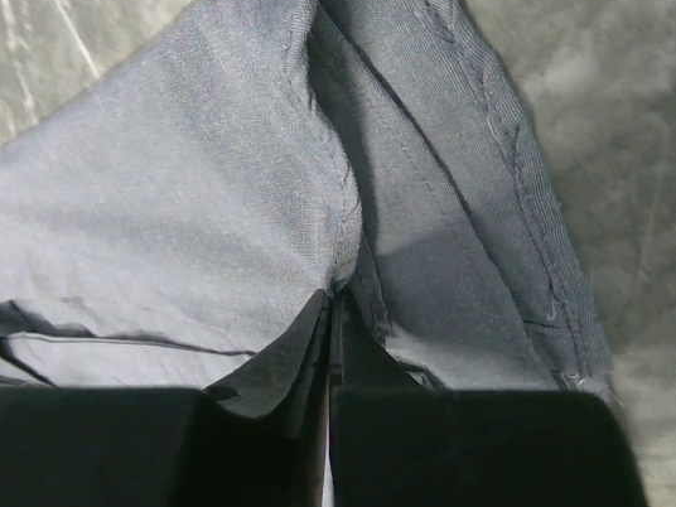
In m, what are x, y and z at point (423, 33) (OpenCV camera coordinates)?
(0.016, -0.041, 0.090)

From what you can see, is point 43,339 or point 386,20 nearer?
point 386,20

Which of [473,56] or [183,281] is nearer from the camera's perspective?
[473,56]

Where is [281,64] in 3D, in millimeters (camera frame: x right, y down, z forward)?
(-12, -40, 106)

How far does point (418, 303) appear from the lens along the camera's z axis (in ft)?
0.43

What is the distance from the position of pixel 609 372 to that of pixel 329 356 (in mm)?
69

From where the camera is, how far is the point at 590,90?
83 millimetres

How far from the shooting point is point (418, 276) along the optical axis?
0.13 metres

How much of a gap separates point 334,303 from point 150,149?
0.252 feet

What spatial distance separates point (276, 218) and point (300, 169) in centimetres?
2.2

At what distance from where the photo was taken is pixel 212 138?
0.445 feet

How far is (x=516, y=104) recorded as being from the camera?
0.294 ft

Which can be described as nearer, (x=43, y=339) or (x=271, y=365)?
(x=271, y=365)

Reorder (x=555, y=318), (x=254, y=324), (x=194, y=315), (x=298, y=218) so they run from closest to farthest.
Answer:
(x=555, y=318) < (x=298, y=218) < (x=254, y=324) < (x=194, y=315)

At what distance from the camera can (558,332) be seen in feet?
0.37

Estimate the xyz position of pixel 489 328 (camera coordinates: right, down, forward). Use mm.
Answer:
(38, 19, 122)

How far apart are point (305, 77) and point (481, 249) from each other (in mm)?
53

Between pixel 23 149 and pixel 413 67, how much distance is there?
177 mm

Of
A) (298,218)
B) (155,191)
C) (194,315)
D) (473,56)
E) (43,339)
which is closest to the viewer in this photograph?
(473,56)

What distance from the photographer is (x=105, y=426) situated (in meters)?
0.03

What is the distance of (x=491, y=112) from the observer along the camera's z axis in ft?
0.30

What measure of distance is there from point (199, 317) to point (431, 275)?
0.384 feet

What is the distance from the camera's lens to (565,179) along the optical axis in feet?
0.31
